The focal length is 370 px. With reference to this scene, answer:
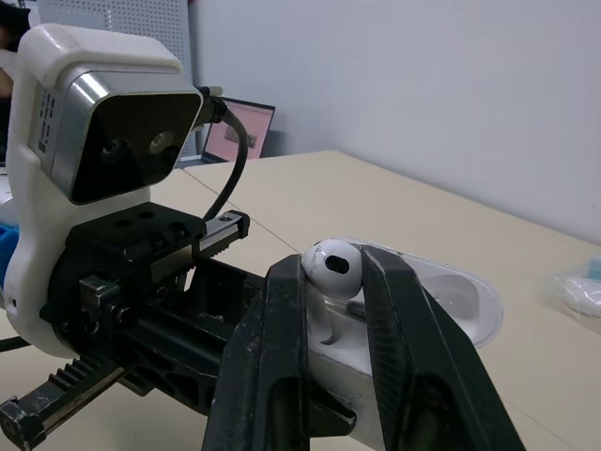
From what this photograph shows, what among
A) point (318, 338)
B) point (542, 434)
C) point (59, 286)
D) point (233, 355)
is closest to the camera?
point (233, 355)

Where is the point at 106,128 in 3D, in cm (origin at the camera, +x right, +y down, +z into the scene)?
(-5.2, -2.6, 9.7)

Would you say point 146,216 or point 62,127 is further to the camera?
point 146,216

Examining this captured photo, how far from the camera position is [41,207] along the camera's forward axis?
112 mm

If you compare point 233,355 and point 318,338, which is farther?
point 318,338

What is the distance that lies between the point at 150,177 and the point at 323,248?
0.238ft

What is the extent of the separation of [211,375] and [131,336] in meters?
0.031

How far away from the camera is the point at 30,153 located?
10.4cm

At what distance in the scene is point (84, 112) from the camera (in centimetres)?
9.0

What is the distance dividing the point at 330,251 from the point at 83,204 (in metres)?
0.078

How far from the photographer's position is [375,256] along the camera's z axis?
8.6 centimetres

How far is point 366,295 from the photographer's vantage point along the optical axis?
83 mm

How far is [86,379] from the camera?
0.356 feet

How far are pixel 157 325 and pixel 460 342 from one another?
88 millimetres

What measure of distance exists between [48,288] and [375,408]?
0.114m

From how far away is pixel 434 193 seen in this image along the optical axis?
675 mm

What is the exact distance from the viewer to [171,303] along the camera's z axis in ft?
0.441

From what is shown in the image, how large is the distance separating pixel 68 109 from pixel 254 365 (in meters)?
0.080

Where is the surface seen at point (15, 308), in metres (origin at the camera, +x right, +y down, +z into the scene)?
(-0.096, 0.027, 0.121)

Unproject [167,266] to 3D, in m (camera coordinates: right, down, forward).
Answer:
(-0.047, 0.013, 0.128)

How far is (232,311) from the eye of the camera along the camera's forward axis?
0.464 ft

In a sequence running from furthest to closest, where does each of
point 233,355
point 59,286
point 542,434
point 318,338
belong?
point 542,434 > point 59,286 > point 318,338 > point 233,355

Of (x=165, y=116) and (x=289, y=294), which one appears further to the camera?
(x=165, y=116)
